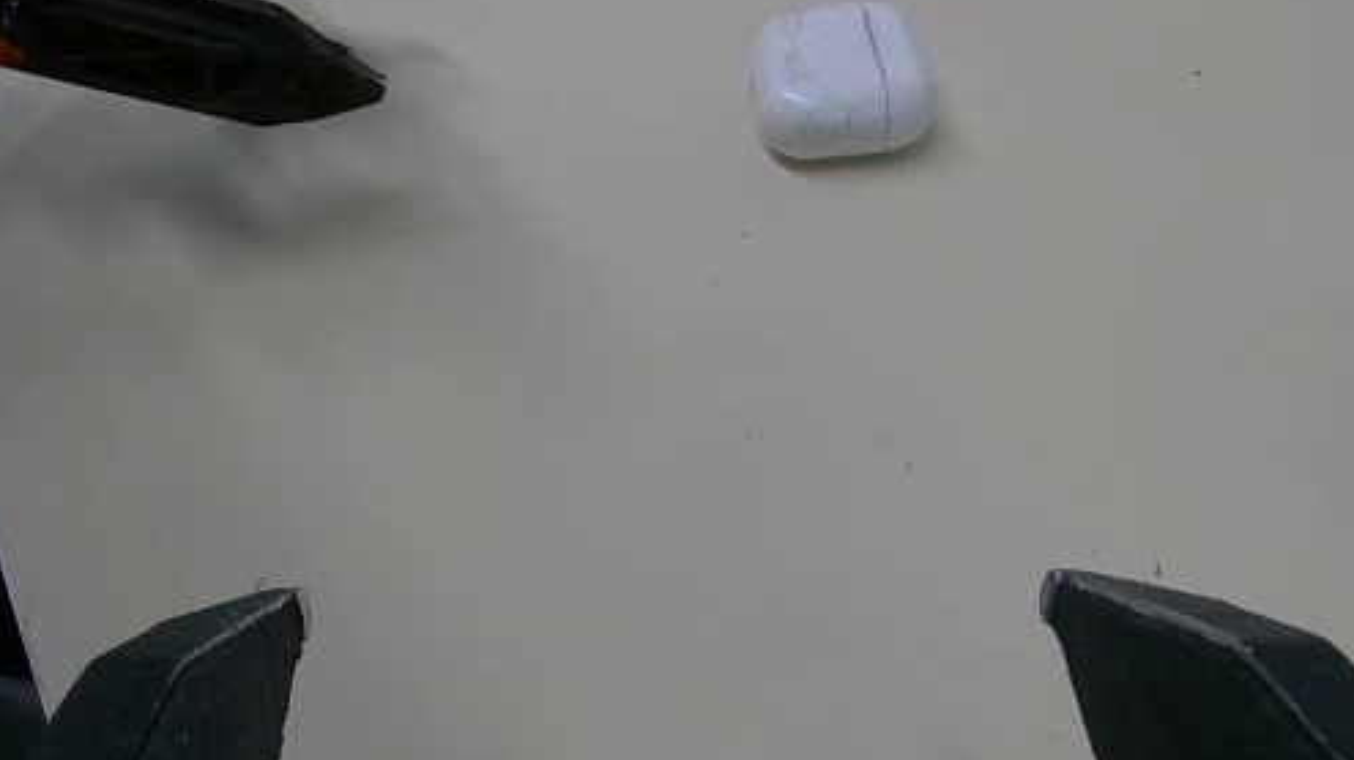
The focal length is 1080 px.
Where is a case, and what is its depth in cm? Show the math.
Location: (841, 80)
Edges: (755, 95), (928, 70)
Span in the image = √((928 - 755)² + (95 - 70)²) = 175 px
True span ≈ 4.2 cm
Distance = focal length × true span / span in the image = 1080 × 4.2 / 175 = 25.9 cm
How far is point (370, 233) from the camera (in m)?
0.274
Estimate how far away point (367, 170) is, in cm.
29.0
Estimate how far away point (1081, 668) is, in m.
0.098
